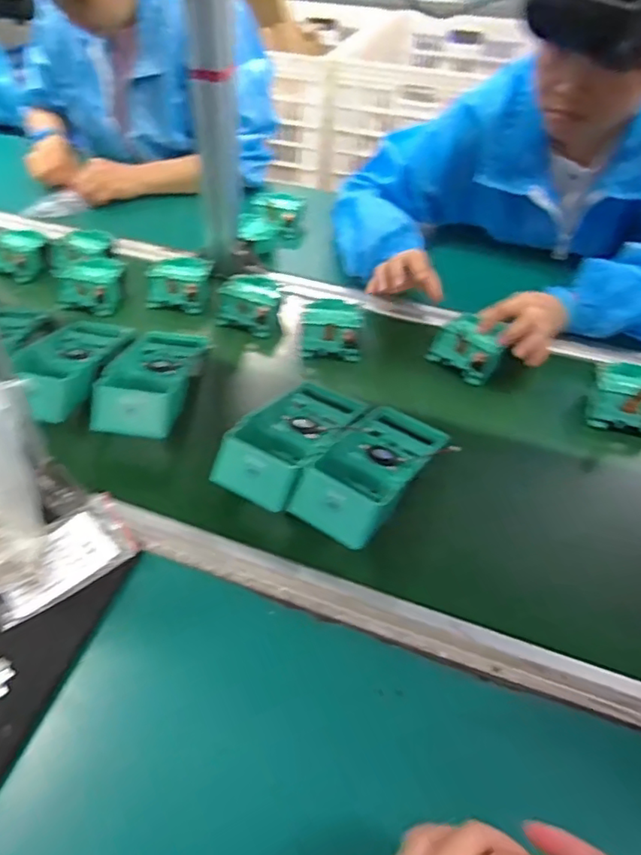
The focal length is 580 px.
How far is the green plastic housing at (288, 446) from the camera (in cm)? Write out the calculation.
Opposite edges: (325, 389), (236, 495)
Real span ≈ 14.4 cm
Span in pixels = √((325 - 236)² + (495 - 389)²) = 138 px
Distance = focal length × real span / span in pixels = 580 × 14.4 / 138 = 60.5 cm
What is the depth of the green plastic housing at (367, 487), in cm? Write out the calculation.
Opposite edges: (407, 414), (316, 529)
Real span ≈ 14.5 cm
Span in pixels = √((407 - 316)² + (529 - 414)²) = 147 px
Distance = focal length × real span / span in pixels = 580 × 14.5 / 147 = 57.2 cm
